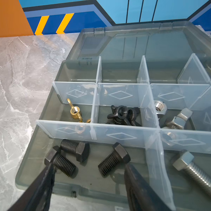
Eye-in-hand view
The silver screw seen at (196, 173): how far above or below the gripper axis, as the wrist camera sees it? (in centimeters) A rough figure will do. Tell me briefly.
Around 4cm down, I think.
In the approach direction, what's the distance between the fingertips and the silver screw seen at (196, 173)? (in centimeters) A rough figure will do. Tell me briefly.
Approximately 2cm.
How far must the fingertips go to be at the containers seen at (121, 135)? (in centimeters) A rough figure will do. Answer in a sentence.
The containers seen at (121, 135) are 7cm away.
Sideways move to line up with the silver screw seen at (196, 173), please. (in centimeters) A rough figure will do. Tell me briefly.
12cm right or so.
